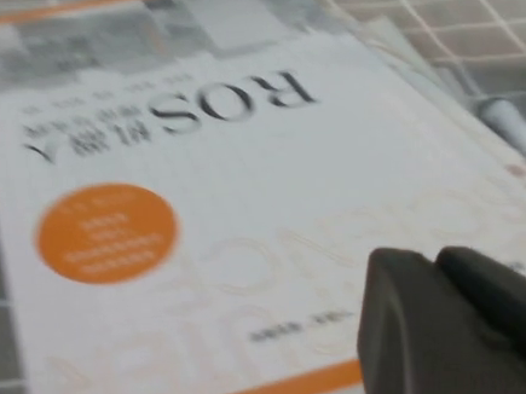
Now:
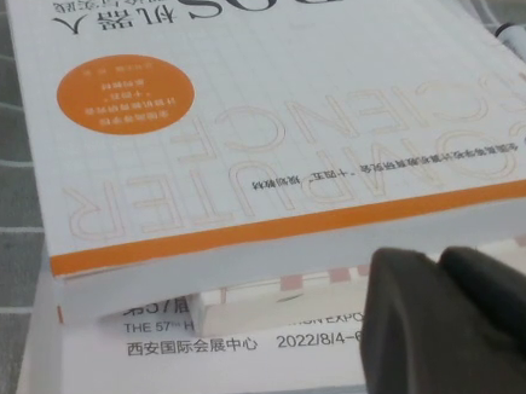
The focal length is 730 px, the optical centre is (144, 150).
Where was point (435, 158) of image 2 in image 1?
hidden
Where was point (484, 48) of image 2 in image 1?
[472, 145]
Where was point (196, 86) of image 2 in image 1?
[180, 216]
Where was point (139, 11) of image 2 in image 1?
[113, 130]
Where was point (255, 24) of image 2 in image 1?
[234, 136]
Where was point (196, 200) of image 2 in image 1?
[192, 360]
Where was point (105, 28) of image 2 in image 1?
[80, 153]
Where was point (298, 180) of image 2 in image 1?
[298, 327]
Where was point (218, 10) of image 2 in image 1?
[194, 122]
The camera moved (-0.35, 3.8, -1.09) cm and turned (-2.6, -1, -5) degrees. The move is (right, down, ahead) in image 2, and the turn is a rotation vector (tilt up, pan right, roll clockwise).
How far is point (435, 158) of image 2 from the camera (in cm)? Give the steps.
Same point in image 1: hidden, so can't triangulate
Estimated depth ≈ 24.5 cm
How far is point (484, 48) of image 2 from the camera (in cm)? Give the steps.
Same point in image 1: (472, 145)
Lens distortion: small
Corrected for the turn = (472, 145) rotated by (2.6, 1, 5) degrees = (488, 141)
Parallax in y = 141 - 48 = 93 px
Pixels from centre = 141 - 150 = -9 px
Depth = (focal length × move down - pixels from centre × move ahead) / parallax = (730 × 3.8 - (-9) × (-1.09)) / 93 = (2774 - 9.81) / 93 = 2764.19 / 93 = 29.7 cm
